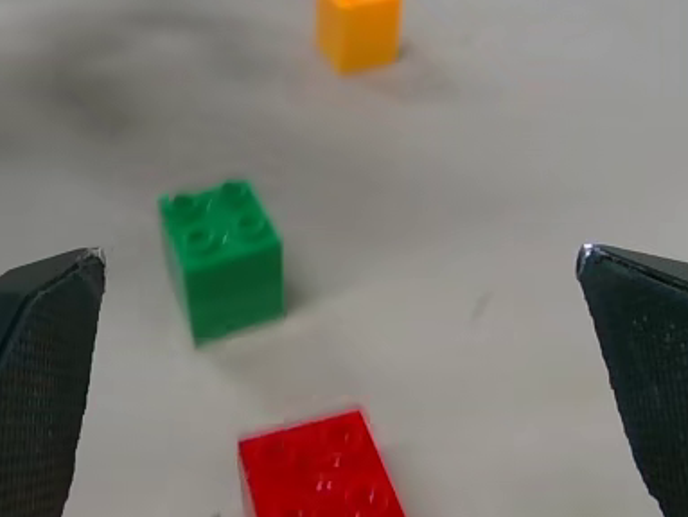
point (329,368) further than 0.47 meters from cam
Return a boolean.
False

the green cube located at (225,257) further than 0.1 meters from cam
Return a boolean.
True

the red cube located at (320,508) further than 0.27 meters from cam
Return a boolean.
False

